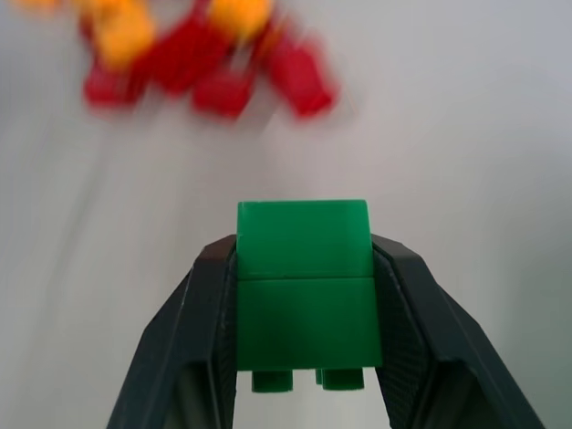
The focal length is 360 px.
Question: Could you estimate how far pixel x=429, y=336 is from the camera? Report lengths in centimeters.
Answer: Approximately 6.0 cm.

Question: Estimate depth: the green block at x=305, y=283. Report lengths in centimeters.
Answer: Approximately 8.2 cm.

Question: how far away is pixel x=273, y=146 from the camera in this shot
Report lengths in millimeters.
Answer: Approximately 236 mm.

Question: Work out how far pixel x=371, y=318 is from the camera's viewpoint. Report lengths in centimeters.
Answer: Approximately 7.9 cm.

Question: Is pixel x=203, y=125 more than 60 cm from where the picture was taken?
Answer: No.

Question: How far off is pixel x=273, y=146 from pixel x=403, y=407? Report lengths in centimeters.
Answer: Approximately 19.0 cm.

